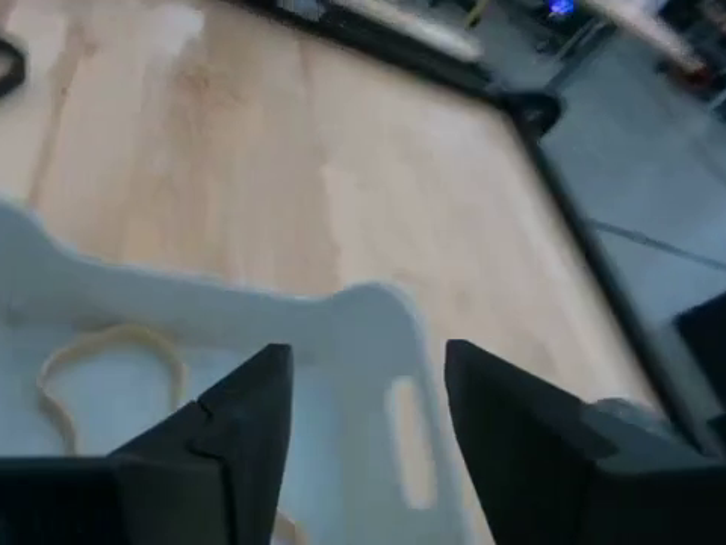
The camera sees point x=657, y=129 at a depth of 4309 mm.
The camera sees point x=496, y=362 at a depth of 90 mm.
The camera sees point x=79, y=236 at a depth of 251 mm.
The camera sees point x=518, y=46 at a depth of 3551 mm.
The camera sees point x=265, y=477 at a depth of 78 mm.
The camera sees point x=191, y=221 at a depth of 297 mm.
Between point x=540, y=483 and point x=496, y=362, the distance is 25 mm.
